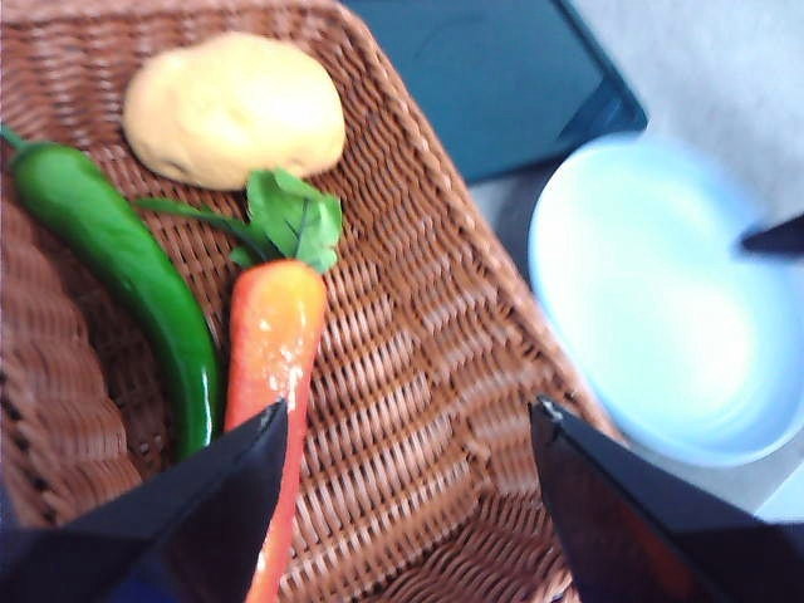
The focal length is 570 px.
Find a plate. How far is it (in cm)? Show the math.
Position in the image: (680, 323)
Opposite edges: (591, 143), (758, 457)
Size in pixels = √((758 − 591)² + (457 − 143)²) = 356 px
Actual size ≈ 22.1 cm
Depth = focal length × actual size ÷ size in pixels = 570 × 22.1 ÷ 356 = 35.4 cm
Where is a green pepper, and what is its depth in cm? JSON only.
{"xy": [63, 187], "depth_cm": 21.8}
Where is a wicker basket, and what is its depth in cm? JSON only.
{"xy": [420, 509], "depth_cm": 25.8}
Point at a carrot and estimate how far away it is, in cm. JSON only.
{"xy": [280, 295], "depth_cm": 22.0}
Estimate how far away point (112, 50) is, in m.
0.25
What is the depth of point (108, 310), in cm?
23.3
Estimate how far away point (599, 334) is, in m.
0.34
